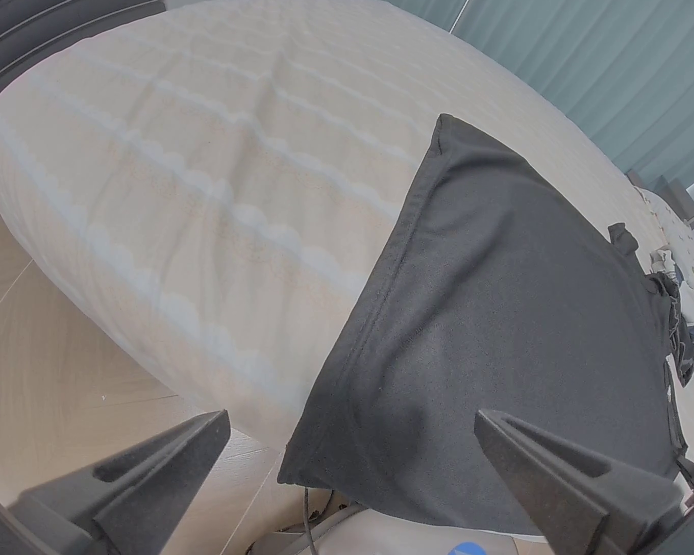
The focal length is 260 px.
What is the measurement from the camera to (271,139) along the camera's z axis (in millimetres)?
210

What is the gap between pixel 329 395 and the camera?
0.440 ft

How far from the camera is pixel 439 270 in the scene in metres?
0.184

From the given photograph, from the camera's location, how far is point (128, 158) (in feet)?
0.523

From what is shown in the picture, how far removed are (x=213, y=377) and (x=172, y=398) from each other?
447 mm

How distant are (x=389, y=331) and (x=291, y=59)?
1.192 feet

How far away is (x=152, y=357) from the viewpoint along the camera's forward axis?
0.149 m

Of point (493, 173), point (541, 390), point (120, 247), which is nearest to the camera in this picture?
point (120, 247)

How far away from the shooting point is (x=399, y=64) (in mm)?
398

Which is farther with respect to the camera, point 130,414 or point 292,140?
point 130,414

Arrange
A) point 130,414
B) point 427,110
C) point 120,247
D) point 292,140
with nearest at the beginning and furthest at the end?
point 120,247 < point 292,140 < point 427,110 < point 130,414

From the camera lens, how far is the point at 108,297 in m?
0.137

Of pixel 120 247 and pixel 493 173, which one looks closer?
pixel 120 247

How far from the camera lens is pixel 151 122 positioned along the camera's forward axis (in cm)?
18.1

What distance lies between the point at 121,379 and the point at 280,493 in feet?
1.300

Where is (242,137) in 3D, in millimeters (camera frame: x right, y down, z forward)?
(-87, -117, 199)

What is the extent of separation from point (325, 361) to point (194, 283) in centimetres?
8.8

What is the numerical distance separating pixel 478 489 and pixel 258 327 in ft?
0.578

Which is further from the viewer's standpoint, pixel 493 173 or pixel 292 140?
pixel 493 173

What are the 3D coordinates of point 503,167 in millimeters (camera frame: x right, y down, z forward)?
(201, -143, 297)

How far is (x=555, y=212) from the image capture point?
303mm

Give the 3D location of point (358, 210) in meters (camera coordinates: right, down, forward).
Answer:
(0.009, -0.051, 0.200)

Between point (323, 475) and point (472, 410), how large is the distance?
0.099m
